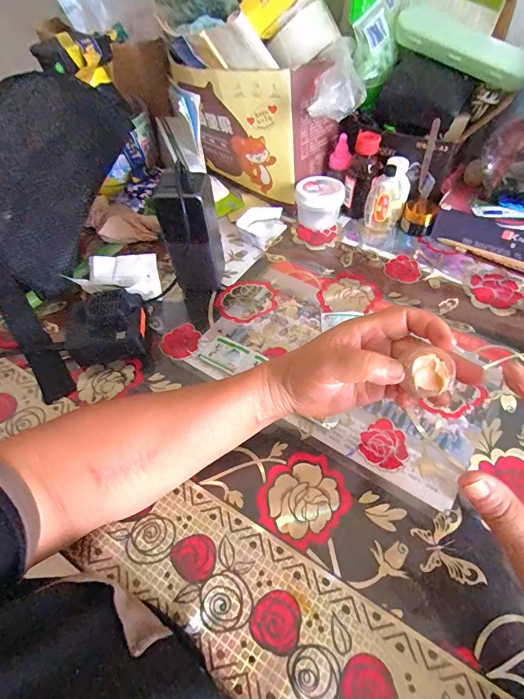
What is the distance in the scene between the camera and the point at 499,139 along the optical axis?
0.438m

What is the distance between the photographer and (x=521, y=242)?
1.496 feet

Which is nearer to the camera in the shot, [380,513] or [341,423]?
[380,513]

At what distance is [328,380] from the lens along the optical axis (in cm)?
25.0

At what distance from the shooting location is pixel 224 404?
28.4 cm

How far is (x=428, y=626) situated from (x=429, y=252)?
429 millimetres

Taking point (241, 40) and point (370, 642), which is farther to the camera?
point (241, 40)

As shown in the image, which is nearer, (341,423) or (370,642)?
(370,642)

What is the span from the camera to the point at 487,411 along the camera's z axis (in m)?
0.350

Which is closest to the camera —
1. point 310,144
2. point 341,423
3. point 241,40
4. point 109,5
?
point 341,423

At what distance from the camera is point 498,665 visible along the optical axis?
235 mm

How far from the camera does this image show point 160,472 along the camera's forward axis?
0.278 meters

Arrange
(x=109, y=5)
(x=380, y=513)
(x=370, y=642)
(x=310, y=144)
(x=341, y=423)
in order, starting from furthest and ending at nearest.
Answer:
(x=109, y=5) > (x=310, y=144) > (x=341, y=423) > (x=380, y=513) > (x=370, y=642)

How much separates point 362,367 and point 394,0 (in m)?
0.501

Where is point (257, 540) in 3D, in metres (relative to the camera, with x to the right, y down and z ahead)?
(-0.003, 0.156, 0.294)

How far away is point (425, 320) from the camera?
0.811 feet

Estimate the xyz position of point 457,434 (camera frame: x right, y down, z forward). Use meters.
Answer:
(0.183, 0.080, 0.337)

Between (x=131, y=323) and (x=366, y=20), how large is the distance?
0.439 metres

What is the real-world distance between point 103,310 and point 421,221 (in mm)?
430

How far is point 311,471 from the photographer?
0.326m

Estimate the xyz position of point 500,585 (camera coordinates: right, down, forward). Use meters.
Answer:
(0.177, 0.175, 0.261)

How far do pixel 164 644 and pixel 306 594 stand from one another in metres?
0.103

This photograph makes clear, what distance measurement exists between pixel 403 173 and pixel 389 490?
0.405m
